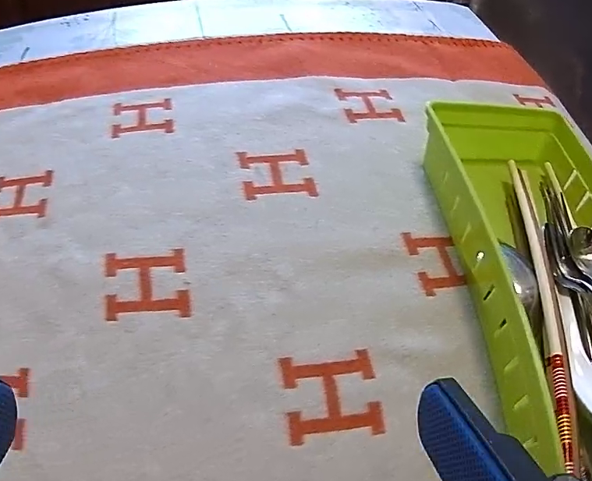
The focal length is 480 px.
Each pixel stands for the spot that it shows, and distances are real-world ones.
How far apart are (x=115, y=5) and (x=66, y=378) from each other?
89.9 centimetres

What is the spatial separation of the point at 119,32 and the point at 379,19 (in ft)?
0.898

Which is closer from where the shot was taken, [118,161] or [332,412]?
[332,412]

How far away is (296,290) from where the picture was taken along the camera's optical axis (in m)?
0.258

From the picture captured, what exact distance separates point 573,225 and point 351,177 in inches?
6.41

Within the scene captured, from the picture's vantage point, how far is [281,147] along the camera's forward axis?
32.7cm

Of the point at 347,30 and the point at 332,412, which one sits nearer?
the point at 332,412

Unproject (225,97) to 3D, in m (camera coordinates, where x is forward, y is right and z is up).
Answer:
(0.359, -0.053, 0.111)

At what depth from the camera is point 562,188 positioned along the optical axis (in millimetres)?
314

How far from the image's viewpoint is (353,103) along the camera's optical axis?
0.365 metres

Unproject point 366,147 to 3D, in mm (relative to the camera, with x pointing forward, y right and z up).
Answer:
(334, 51, 65)

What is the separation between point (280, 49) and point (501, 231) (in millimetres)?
247

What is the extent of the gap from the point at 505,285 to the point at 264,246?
13.5 cm

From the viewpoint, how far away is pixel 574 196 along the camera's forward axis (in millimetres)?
301

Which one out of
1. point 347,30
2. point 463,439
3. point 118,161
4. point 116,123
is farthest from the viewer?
point 347,30

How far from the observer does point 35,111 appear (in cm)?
34.3

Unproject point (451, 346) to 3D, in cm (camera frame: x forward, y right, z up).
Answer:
(24.5, 8.5, -5.6)

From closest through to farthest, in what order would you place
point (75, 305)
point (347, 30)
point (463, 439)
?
point (463, 439), point (75, 305), point (347, 30)

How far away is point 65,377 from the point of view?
215 mm

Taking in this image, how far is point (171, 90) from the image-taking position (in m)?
0.362

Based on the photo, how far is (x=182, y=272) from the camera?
0.852ft

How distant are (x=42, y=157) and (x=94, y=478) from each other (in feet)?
0.758

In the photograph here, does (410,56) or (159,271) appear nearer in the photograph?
(159,271)
